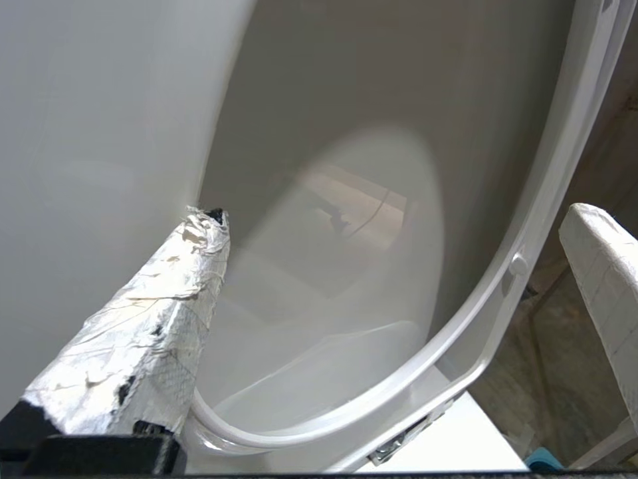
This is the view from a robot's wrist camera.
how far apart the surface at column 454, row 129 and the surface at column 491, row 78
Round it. roughly 3 cm
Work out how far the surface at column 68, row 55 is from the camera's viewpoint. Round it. roughly 11 cm
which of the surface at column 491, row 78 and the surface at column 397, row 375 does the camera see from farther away the surface at column 397, row 375
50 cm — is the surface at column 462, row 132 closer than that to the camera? yes
